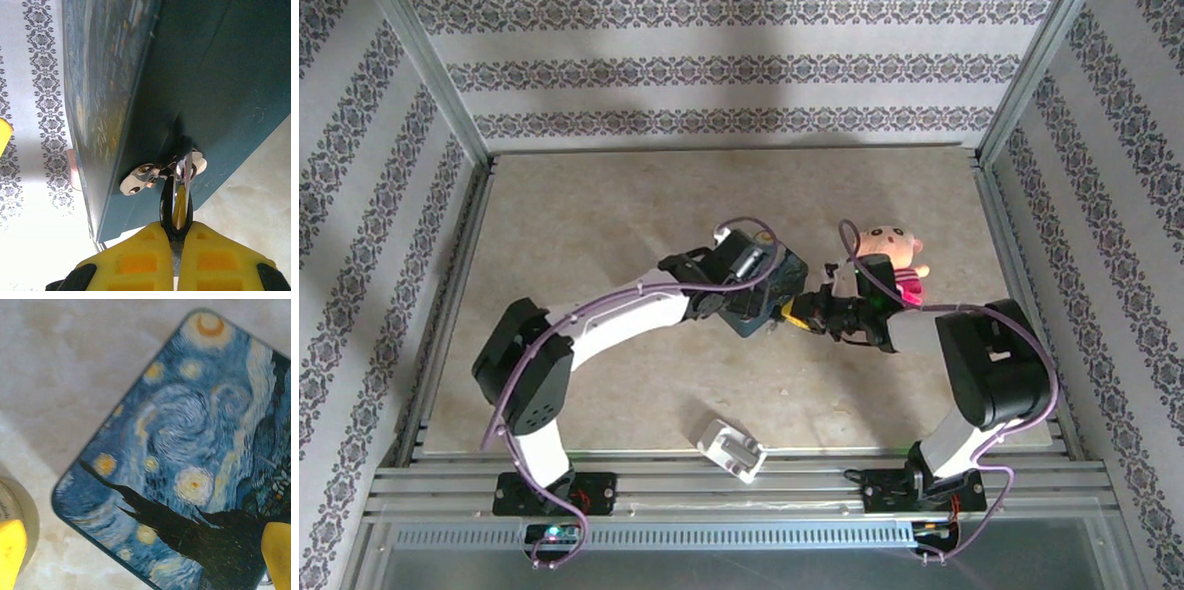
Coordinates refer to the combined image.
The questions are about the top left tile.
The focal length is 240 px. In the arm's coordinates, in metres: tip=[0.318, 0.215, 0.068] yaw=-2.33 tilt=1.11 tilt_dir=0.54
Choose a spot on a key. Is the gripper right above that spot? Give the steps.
Key: at (183, 167)
Spot straight below the gripper: (272, 207)
Offset right in the image ≈ 0.009 m (measured parallel to the ground, though from here the point appears left of the landing spot)
Offset up in the image ≈ 0.032 m
Image right, in the arm's axes = (cos(yaw), sin(yaw)) = (cos(-2.33), sin(-2.33)) = (-0.688, -0.725)
Image up, in the arm's axes = (-sin(yaw), cos(yaw)) = (0.725, -0.688)
Move = offset right × image right + offset up × image up = 0.009 × (-0.688, -0.725) + 0.032 × (0.725, -0.688) = (0.017, -0.029) m
Target = tip + move = (0.318, 0.215) + (0.017, -0.029) = (0.335, 0.186) m
Length of the move = √(0.017² + (-0.029)²) = 0.034 m
Lined up (within 0.02 m)? 0.034 ≥ 0.02, so no
